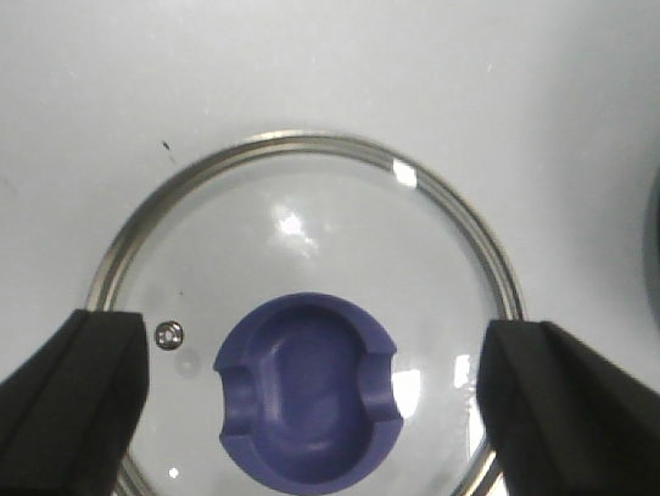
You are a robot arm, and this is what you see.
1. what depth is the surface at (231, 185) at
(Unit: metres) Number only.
0.238
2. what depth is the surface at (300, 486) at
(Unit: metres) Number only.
0.186
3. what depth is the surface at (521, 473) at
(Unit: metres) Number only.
0.087
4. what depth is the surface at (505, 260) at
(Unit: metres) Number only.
0.241
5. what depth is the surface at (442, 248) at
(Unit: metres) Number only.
0.245
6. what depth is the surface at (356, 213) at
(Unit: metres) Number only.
0.242
